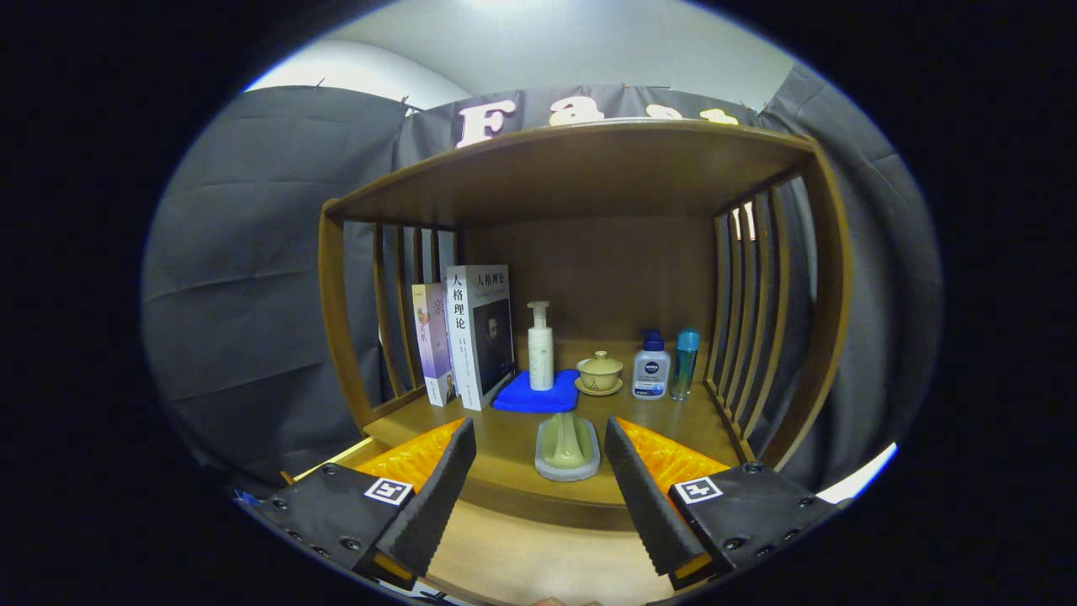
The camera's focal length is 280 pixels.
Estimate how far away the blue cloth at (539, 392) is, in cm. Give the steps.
Real span ≈ 13.3 cm
Opposite edges: (499, 394), (577, 391)
Span in pixels = √((577 - 499)² + (394 - 391)²) = 78 px
Depth = focal length · real span / span in pixels = 280 · 13.3 / 78 = 47.7 cm
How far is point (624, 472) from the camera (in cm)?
10.2
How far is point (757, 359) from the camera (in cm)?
26.0
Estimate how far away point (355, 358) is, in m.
0.34
